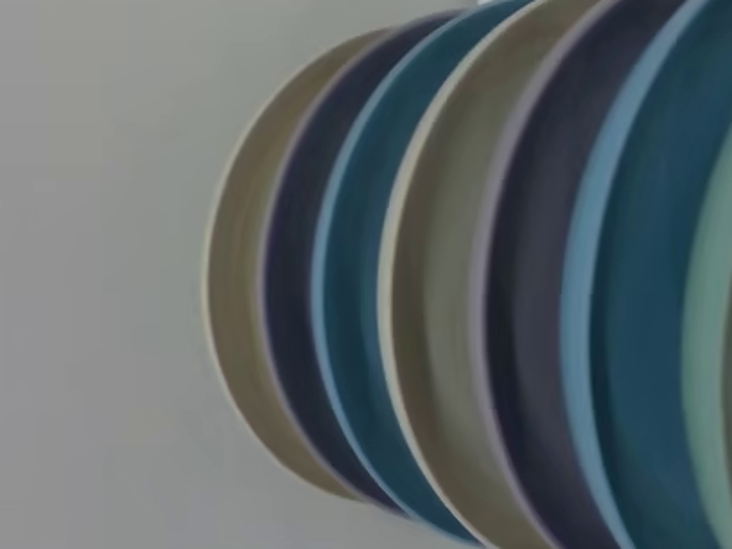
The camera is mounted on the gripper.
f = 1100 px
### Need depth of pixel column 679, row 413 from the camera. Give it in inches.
8.6 inches

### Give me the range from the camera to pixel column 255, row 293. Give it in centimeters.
34.6 centimeters

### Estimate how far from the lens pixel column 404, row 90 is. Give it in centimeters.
31.2 centimeters

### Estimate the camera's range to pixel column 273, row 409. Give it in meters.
0.363 meters

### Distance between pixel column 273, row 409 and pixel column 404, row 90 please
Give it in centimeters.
11.7 centimeters

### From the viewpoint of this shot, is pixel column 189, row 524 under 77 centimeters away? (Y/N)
Y

